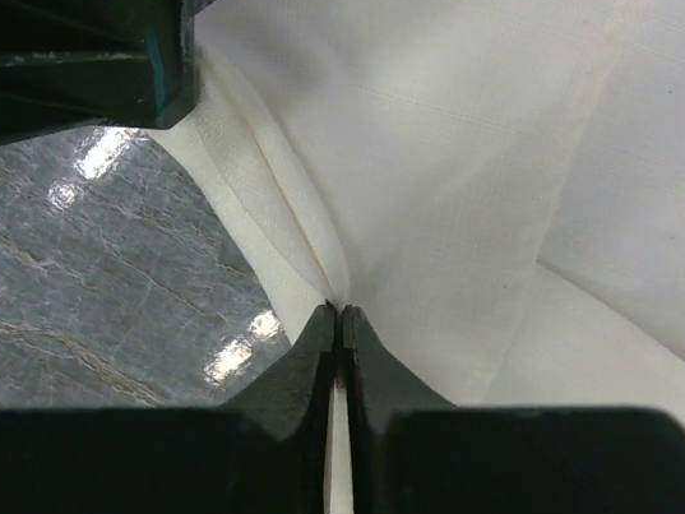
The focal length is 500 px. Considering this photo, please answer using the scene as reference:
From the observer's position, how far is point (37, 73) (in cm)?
9.0

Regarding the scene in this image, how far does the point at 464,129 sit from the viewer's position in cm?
15.5

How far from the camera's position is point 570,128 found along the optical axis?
0.157 meters

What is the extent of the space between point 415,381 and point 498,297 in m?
0.090

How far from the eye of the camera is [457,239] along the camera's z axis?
165mm

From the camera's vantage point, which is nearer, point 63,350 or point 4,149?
point 4,149

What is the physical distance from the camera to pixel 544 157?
0.522 feet

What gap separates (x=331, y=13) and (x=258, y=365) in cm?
11.9

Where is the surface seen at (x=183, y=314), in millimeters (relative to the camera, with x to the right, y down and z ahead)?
(-55, 20, 174)

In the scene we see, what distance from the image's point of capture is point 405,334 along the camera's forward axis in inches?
6.80

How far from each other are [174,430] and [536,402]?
0.575ft

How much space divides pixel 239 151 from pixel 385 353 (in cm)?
8.0

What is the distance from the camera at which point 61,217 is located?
0.163 m

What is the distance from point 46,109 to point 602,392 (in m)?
0.194

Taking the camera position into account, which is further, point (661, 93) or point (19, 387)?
point (19, 387)

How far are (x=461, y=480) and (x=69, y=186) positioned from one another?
164 millimetres

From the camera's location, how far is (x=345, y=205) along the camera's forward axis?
0.159 meters

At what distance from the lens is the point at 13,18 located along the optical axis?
7.5 cm

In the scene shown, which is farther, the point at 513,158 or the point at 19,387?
the point at 19,387

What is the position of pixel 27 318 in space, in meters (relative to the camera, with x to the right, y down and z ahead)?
(-0.110, 0.021, 0.173)

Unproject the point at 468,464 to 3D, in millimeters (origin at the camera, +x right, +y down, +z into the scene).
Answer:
(8, 13, 32)
